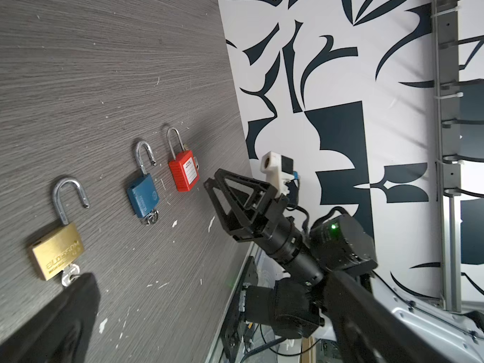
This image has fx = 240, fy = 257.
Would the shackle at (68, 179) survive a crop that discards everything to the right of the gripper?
Yes

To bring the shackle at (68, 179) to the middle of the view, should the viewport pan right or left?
Left

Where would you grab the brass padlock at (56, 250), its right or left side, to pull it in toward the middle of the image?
Right

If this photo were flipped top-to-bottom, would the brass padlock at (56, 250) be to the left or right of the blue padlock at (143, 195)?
Left

